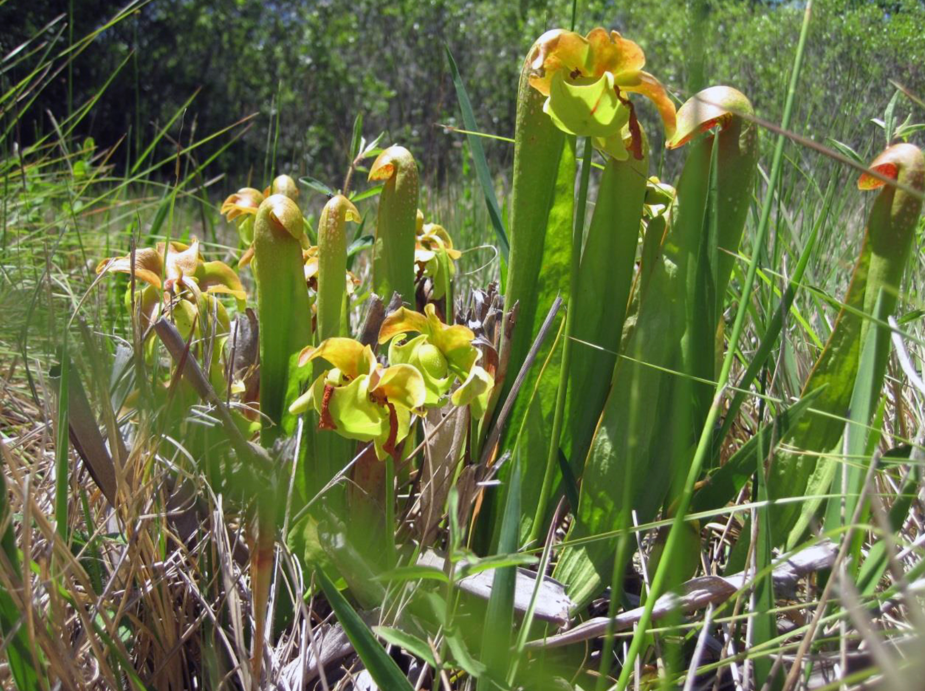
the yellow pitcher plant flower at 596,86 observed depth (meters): 0.322
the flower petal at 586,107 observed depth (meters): 0.324
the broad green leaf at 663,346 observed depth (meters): 0.356
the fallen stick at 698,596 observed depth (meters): 0.337
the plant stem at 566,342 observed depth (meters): 0.348
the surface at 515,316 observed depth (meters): 0.392
